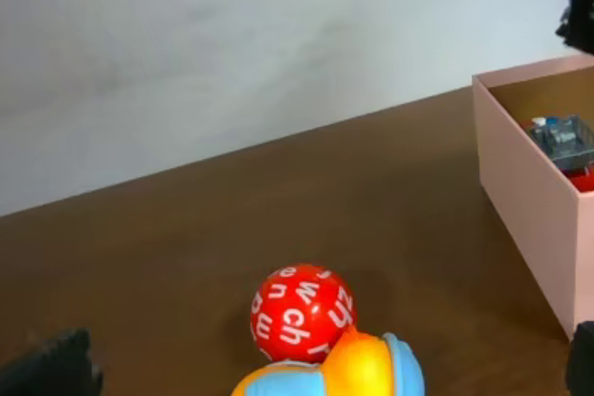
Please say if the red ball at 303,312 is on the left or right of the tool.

Left.

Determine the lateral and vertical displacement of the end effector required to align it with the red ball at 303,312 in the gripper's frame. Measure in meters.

Left by 0.018 meters and down by 0.116 meters.

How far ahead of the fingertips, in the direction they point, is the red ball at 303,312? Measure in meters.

0.142 meters.

